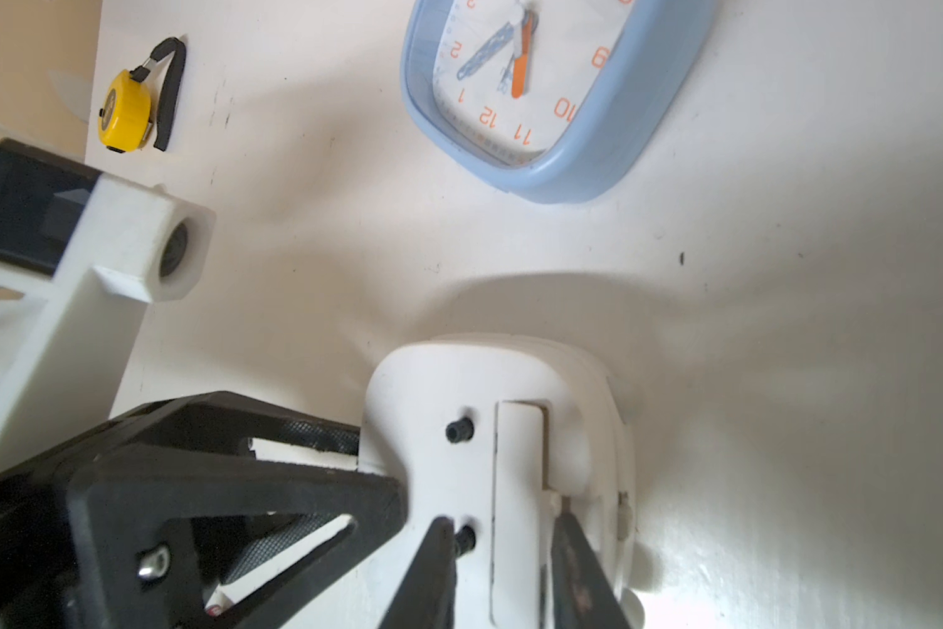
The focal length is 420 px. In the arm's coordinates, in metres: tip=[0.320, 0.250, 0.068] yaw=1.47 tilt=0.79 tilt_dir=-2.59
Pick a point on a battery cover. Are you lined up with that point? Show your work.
Battery cover: at (518, 486)
Where the gripper would land if lowered straight down: (538, 513)
Offset right in the picture ≈ -0.006 m
Offset up in the picture ≈ 0.005 m
Picture right, in the arm's axes = (cos(yaw), sin(yaw)) = (cos(1.47), sin(1.47)) = (0.101, 0.995)
Picture up, in the arm's axes = (-sin(yaw), cos(yaw)) = (-0.995, 0.101)
Move = offset right × picture right + offset up × picture up = -0.006 × (0.101, 0.995) + 0.005 × (-0.995, 0.101) = (-0.006, -0.005) m
Target = tip + move = (0.320, 0.250) + (-0.006, -0.005) = (0.314, 0.245) m
Length of the move = √((-0.006)² + (-0.005)²) = 0.008 m
Lined up (within 0.02 m)? 0.008 < 0.02, so yes
